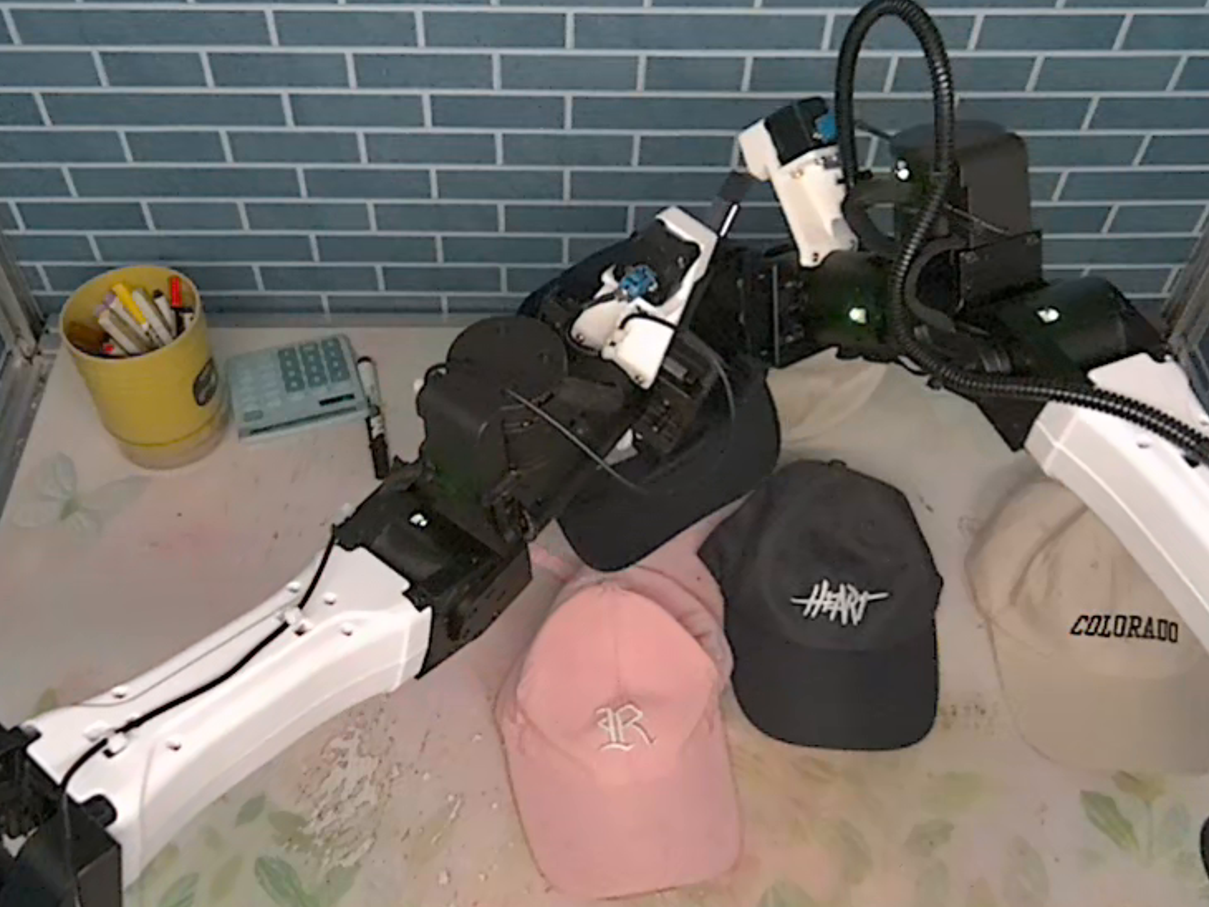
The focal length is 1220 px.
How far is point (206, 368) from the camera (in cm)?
105.9
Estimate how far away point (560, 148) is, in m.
1.110
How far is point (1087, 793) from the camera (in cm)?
92.3
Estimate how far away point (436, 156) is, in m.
1.122
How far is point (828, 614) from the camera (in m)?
0.962
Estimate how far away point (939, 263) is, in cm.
62.9
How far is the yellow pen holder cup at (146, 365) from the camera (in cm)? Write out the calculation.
Edge pixels: (70, 365), (221, 365)
True size ≈ 12.1 cm
Apparent size = 221 - 70 = 151 px
Distance = focal length · true size / apparent size = 1220 · 12.1 / 151 = 97.8 cm
